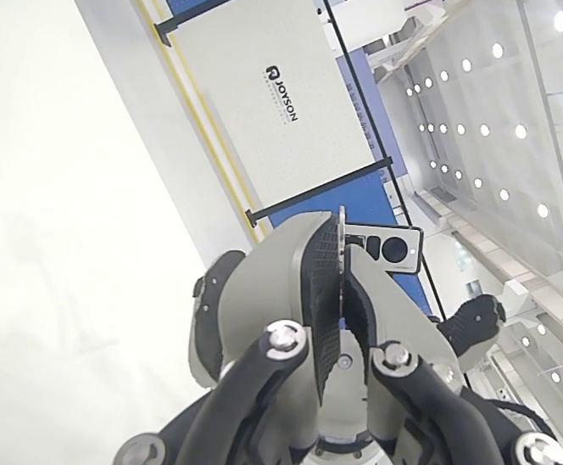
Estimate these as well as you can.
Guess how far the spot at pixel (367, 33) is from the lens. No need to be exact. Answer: The spot at pixel (367, 33) sits about 595 centimeters away.
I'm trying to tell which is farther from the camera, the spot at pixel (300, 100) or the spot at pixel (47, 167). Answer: That's the spot at pixel (300, 100).
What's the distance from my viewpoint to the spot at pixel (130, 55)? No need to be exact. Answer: It's about 242 centimeters away.
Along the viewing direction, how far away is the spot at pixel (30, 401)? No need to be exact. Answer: That's 29 centimeters.
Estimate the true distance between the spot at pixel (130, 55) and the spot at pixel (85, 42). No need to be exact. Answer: Close to 210 centimeters.
